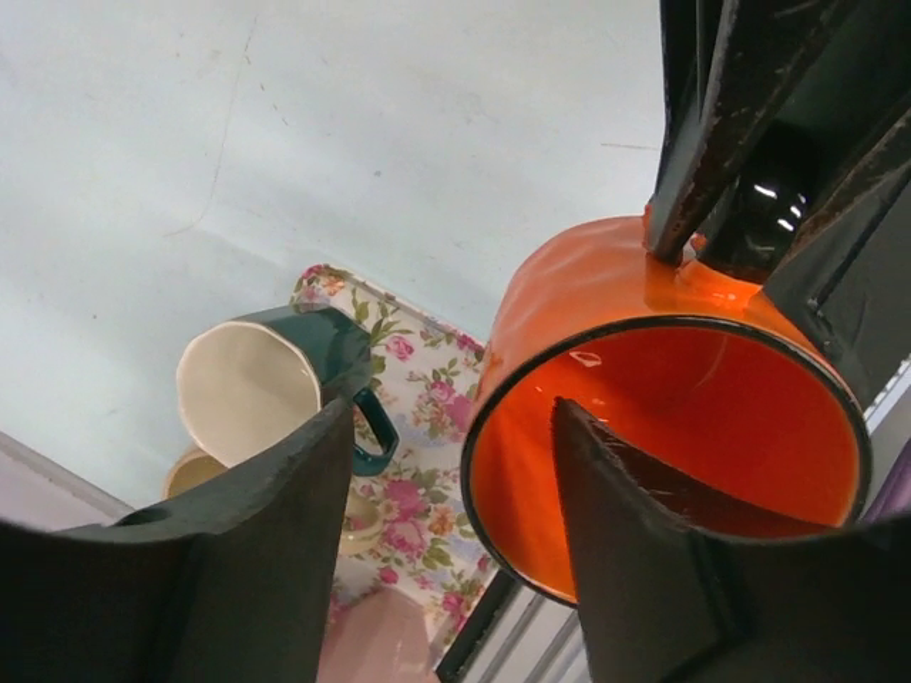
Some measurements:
[request] Approaching the shiny black handle to sweep it apart from the dark green mug located at (333, 347): come at it from the left or right, in camera terms?
[reply] left
[request] If a robot sorting these two by position mixed up its rule and ordered them left-to-right instead of right-to-left, which comes first, the orange mug located at (570, 327) or the shiny black handle?
[reply] the orange mug
[request] To make 'the dark green mug located at (333, 347) is ___ the camera than the shiny black handle' false, which would you put in the blank, closer to or farther from?
[reply] closer to
[request] Measuring horizontal pixel position from the image's left edge, is the dark green mug located at (333, 347) farther from that edge than the orange mug located at (570, 327)?
[reply] no
[request] If someone said the shiny black handle is nearer the camera than the dark green mug located at (333, 347), would they be wrong or right?
[reply] right
